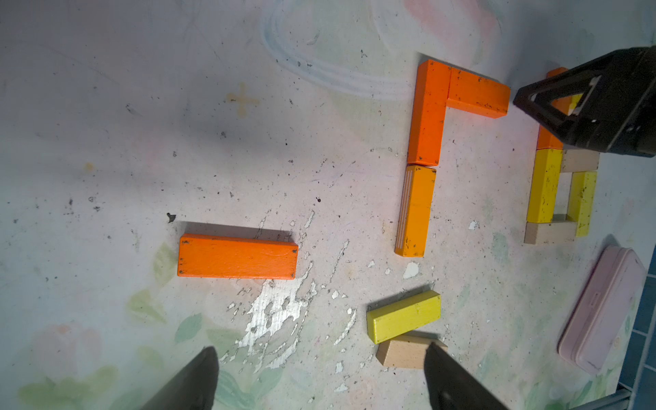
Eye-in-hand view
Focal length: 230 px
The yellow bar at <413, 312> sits 25 cm from the camera.
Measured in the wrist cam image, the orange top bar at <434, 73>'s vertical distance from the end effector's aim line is 11 cm up.
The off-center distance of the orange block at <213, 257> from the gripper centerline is 8 cm left.
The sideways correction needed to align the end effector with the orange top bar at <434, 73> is 11 cm right.
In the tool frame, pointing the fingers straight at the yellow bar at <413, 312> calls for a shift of 10 cm right and 11 cm down.
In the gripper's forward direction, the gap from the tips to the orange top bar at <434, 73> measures 19 cm.
